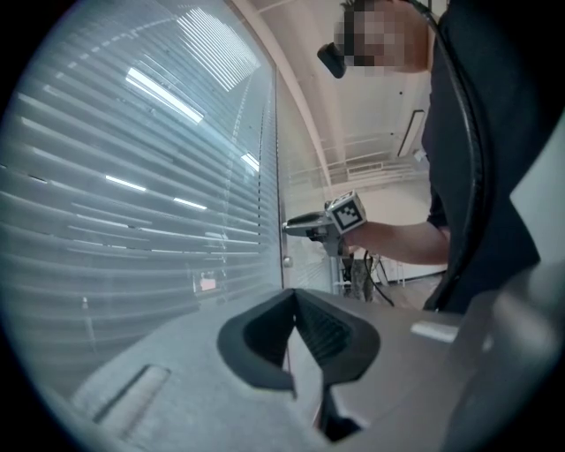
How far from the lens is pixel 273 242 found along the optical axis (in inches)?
13.66

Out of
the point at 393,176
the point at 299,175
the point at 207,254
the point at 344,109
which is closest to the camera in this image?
the point at 207,254

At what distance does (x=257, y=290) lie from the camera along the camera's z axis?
26.7cm

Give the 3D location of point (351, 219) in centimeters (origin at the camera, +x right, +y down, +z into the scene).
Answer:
(13.9, -1.0, 26.7)

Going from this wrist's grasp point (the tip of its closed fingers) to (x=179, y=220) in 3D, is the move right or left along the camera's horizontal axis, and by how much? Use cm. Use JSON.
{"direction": "left", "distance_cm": 15.0}

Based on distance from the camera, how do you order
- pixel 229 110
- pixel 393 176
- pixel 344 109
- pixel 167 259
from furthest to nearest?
pixel 393 176 > pixel 344 109 > pixel 229 110 > pixel 167 259

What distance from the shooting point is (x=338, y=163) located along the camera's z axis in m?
3.05

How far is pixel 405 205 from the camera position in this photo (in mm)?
2695

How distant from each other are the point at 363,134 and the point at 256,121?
9.564 feet

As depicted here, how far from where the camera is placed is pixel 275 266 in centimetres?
34.0

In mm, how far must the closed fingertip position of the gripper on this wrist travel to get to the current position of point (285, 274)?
249

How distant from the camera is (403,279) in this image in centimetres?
229.7

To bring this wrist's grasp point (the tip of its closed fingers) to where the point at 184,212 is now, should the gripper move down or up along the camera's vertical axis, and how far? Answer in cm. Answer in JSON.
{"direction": "up", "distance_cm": 7.0}

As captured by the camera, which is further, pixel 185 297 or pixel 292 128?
pixel 292 128

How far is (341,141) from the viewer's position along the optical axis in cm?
244.2

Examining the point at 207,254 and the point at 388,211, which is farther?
the point at 388,211

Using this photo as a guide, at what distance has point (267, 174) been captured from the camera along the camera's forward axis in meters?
0.37

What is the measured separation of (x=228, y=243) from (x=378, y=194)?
3895 mm

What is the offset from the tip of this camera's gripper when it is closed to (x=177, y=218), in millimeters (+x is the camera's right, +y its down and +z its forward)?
(-151, -61, 37)

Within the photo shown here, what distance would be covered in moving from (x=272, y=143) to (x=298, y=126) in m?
0.63

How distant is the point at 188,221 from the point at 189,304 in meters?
0.11

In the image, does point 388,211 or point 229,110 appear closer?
point 229,110

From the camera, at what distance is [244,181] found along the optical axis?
0.935 ft

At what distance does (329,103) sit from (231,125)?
2.40m

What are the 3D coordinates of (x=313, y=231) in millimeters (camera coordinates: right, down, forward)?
(65, 18, 312)

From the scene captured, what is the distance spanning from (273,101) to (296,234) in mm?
622

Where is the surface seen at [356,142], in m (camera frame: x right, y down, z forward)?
(1.500, -1.761, 2.420)
